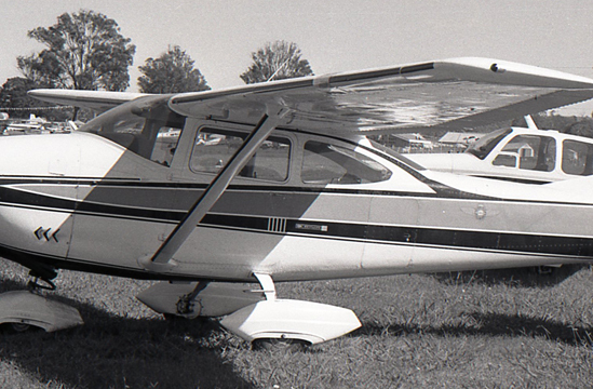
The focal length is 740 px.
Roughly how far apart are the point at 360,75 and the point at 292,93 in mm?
811

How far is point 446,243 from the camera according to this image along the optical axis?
21.5 ft

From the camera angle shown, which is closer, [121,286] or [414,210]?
[414,210]

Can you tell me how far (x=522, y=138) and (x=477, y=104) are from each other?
263 inches

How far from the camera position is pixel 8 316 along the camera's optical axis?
618 centimetres

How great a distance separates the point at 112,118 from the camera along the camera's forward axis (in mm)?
6296

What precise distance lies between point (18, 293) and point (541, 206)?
15.0 feet

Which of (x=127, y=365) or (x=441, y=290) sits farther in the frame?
(x=441, y=290)

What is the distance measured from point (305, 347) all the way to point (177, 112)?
216cm

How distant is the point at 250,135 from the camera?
569 cm

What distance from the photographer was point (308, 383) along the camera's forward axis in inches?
213

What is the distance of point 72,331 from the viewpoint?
21.6ft

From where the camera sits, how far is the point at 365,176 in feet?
21.2

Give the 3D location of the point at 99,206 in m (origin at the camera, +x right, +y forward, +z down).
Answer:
(-1.53, 6.01, 0.09)

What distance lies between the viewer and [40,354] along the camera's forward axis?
5.83 metres

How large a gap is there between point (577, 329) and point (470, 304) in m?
1.32

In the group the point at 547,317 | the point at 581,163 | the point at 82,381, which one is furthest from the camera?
the point at 581,163

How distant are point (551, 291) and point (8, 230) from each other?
6284 millimetres

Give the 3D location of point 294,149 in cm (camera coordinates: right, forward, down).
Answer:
(-1, 628, -38)

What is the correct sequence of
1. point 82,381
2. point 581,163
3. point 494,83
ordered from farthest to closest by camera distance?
point 581,163
point 82,381
point 494,83

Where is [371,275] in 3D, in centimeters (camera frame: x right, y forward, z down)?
(66, 655, 71)

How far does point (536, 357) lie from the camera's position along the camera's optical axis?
242 inches

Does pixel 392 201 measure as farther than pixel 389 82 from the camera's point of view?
Yes
